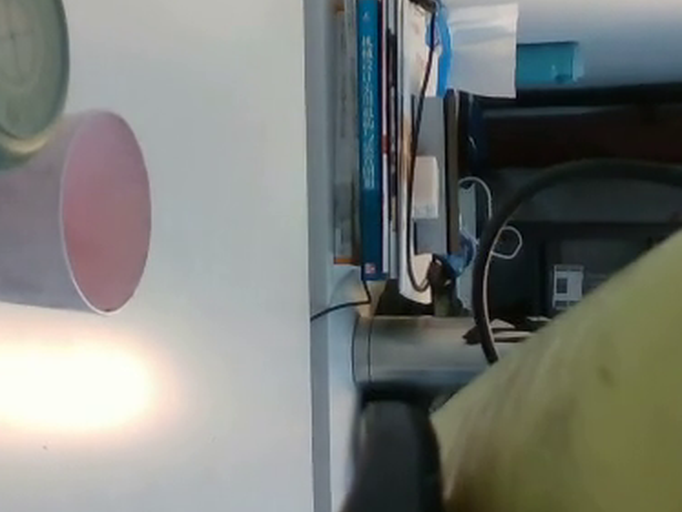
Q: How far into the scene is the surface at column 666, row 104, counting from the camera? No need to be exact.
A: 1899 mm
Q: depth from camera for the surface at column 595, row 483
No need to be exact.
A: 89 mm
Q: What distance separates the surface at column 341, row 476 from the camera? No need to be exact.
A: 886 mm
Q: In three-dimensional space, how far apart are the surface at column 595, row 483 and the surface at column 128, row 190? No need to be exact.
A: 294 mm
Q: Can you tell how much farther the camera is from the surface at column 128, row 190 than from the surface at column 26, row 132? No need to be exact.
A: 152 mm
Q: Where along the depth axis is the surface at column 33, row 480, counting from the camera? No need to be exact.
A: 437 mm
